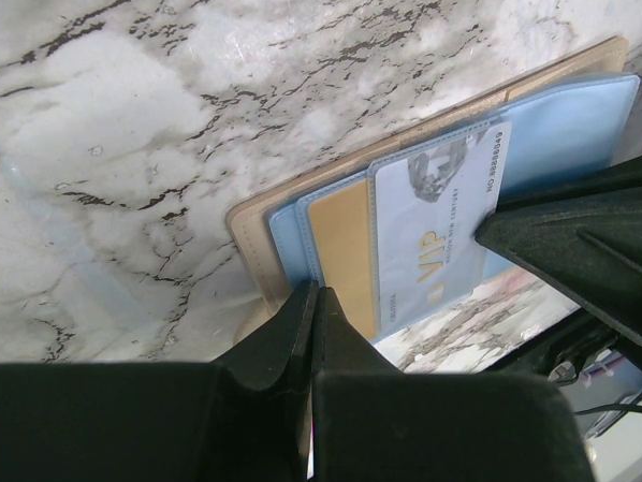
- What is the depth value of the spot at (160, 104)? Roughly is fine.
- Around 4in
- Is it the case that the spot at (250, 160) is closer to the camera than the spot at (591, 359)?
- Yes
- Would the spot at (390, 247) be more than 3.7in from the camera in this shot?
- Yes
- From this vantage point, how far off is the spot at (614, 272)? Roughly is fine.
- Around 6in
- I'd like the distance from the camera to the spot at (128, 37). Roughly is fine.
- Around 3in
